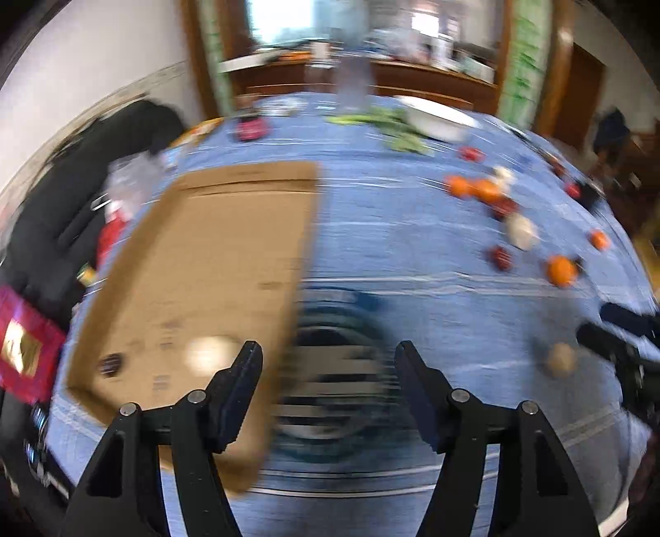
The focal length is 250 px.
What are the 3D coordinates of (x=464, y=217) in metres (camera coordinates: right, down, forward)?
(0.160, -0.071, 0.264)

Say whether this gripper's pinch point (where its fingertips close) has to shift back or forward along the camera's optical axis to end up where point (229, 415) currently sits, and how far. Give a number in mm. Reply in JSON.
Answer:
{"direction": "back", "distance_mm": 60}

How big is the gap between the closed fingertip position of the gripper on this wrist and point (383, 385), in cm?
6.7

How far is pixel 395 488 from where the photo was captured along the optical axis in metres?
0.12

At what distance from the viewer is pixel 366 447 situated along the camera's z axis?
14.0 cm

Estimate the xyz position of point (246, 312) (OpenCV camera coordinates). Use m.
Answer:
(-0.068, 0.029, 0.201)

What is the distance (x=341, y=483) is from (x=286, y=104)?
2.244ft

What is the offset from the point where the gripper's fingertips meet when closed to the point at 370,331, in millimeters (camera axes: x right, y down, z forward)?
(32, 7, 61)

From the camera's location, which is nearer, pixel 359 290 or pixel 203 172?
pixel 359 290

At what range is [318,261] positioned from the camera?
0.766ft

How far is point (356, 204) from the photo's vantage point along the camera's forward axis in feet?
0.92

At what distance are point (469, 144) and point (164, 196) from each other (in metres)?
0.52

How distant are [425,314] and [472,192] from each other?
0.20m

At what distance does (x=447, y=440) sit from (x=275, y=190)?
1.004 ft

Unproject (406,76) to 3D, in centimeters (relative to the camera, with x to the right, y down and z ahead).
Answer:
(29.6, -76.9, 70.8)

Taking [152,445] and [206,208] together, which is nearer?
[152,445]

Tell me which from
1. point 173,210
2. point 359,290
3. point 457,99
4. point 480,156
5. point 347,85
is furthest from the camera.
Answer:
point 457,99

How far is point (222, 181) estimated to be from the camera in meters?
0.29

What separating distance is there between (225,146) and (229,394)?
1.468ft

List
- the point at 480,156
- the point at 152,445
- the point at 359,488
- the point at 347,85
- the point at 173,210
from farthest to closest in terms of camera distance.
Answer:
the point at 347,85 > the point at 480,156 > the point at 173,210 > the point at 359,488 > the point at 152,445

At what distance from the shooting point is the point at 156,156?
791 millimetres

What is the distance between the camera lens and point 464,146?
1.244ft

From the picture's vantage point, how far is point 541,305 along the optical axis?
0.19 m

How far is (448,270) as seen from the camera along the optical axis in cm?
22.1

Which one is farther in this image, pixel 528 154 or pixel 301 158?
pixel 528 154

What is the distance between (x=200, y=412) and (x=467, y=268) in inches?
9.48

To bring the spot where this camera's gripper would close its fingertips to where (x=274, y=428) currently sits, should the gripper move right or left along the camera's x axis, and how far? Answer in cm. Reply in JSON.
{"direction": "left", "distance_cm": 3.7}
